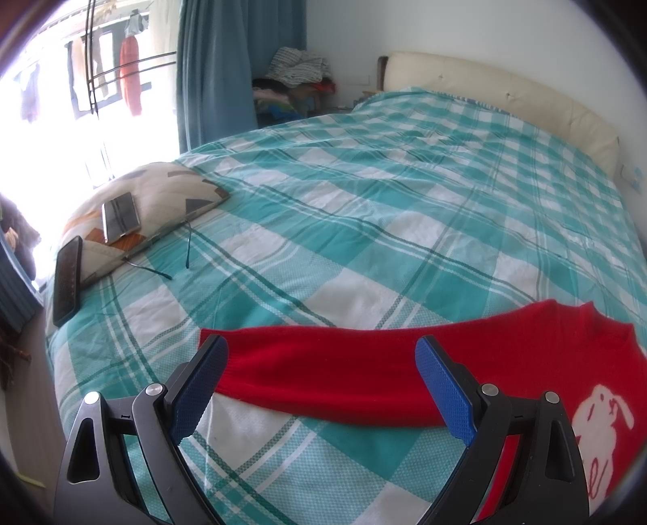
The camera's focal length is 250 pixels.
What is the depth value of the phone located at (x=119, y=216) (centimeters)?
36.3 cm
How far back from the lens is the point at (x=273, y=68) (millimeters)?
1585 mm
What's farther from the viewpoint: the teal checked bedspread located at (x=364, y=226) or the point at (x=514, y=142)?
the point at (x=514, y=142)
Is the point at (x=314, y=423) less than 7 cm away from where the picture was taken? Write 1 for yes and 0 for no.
0
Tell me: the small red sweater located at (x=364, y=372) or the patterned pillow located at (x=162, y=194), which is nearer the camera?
the small red sweater
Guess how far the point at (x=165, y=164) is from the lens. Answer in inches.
20.9 in
